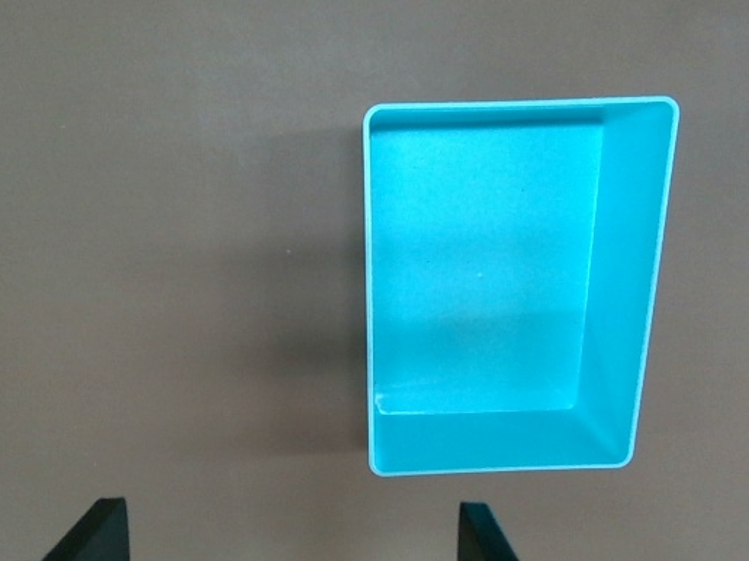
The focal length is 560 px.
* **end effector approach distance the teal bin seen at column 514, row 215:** 392 millimeters.
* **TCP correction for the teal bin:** Right by 187 millimeters, up by 109 millimeters.
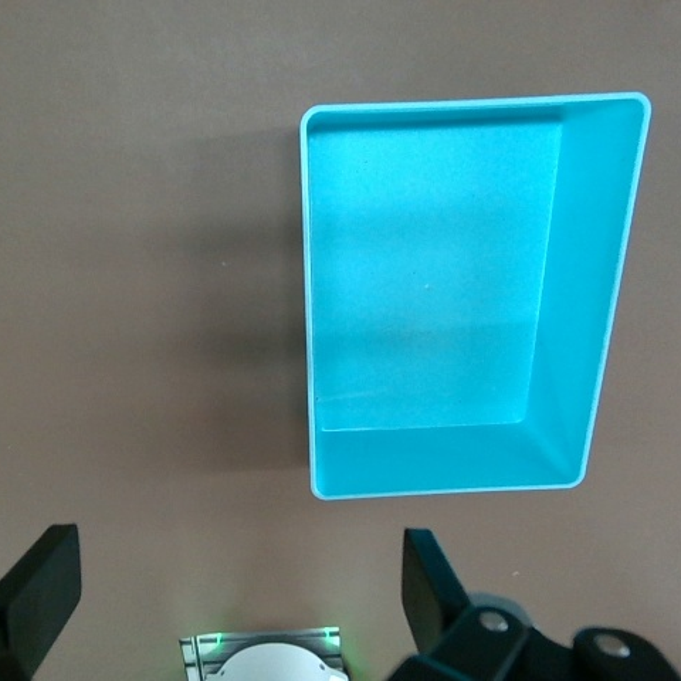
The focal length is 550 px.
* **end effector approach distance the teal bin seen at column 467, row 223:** 348 millimeters.
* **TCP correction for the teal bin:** Right by 181 millimeters, up by 128 millimeters.
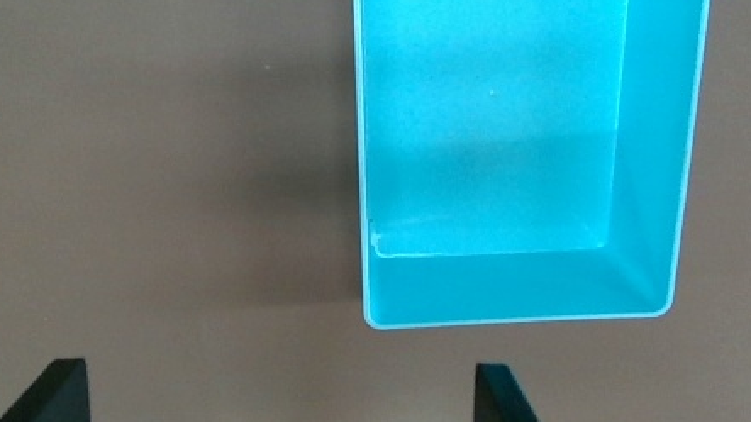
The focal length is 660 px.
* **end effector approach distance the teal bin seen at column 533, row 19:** 390 millimeters.
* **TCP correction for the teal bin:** Right by 181 millimeters, up by 116 millimeters.
